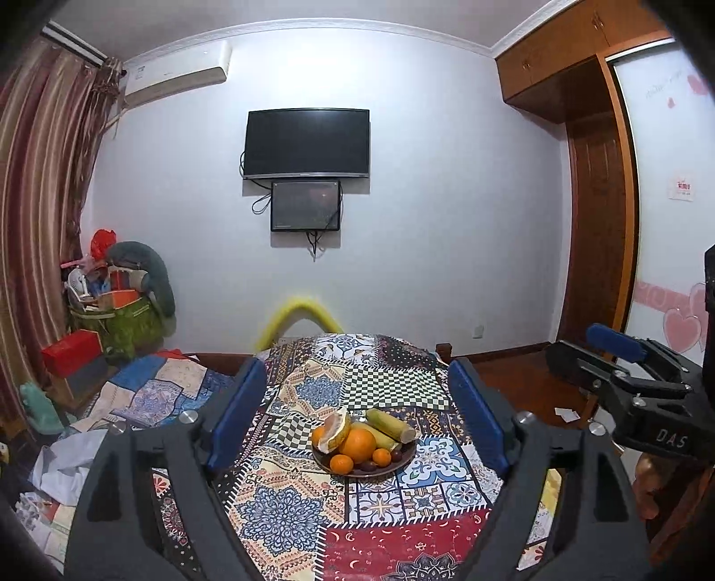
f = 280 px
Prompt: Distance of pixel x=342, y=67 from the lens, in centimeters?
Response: About 135.5 cm.

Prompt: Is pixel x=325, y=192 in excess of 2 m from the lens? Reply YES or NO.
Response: NO

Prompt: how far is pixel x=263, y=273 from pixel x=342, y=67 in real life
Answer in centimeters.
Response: 143.6 cm or so.

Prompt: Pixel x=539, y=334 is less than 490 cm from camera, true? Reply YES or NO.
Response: YES

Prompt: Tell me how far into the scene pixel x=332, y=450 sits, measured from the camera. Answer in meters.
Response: Somewhere near 0.415 m.

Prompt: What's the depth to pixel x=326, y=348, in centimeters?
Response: Maybe 81.8 cm.

